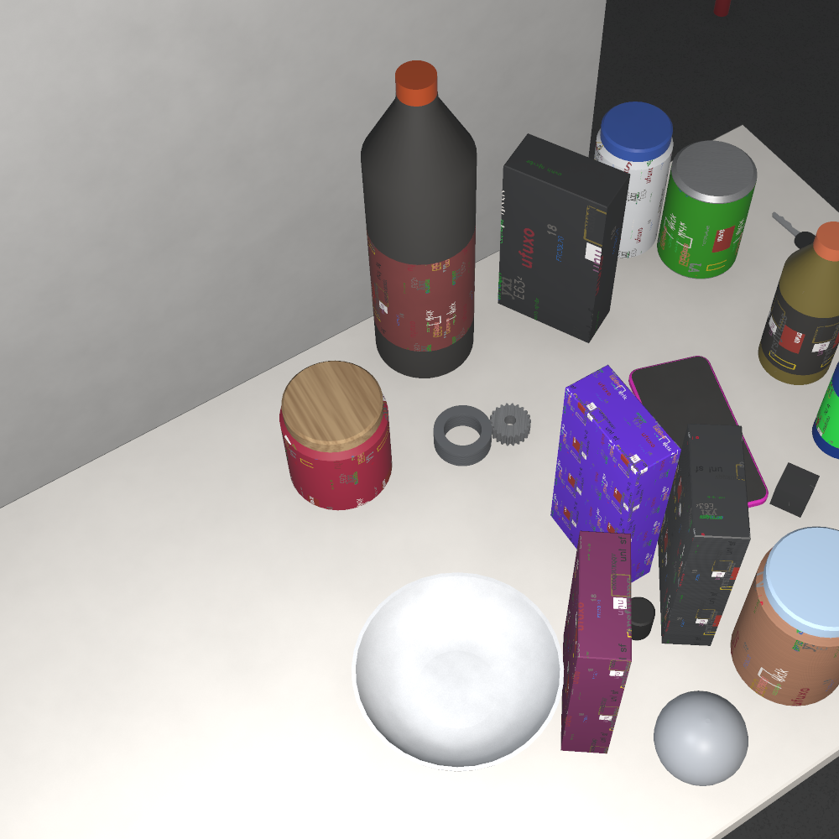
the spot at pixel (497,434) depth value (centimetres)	116
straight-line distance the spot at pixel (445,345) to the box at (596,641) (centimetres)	37
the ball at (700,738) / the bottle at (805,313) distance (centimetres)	37
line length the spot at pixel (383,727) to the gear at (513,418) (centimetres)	30
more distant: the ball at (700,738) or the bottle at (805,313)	bottle
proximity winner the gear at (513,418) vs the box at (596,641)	box
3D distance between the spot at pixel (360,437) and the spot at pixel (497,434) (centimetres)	15
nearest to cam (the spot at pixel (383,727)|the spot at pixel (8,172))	spot at pixel (383,727)
